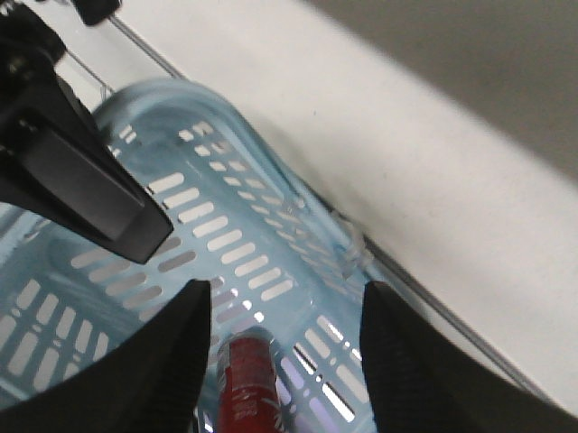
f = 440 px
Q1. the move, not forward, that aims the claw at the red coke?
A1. 27 millimeters left; 175 millimeters down.

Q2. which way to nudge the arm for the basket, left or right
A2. Left.

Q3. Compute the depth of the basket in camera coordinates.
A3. Roughly 398 millimeters.

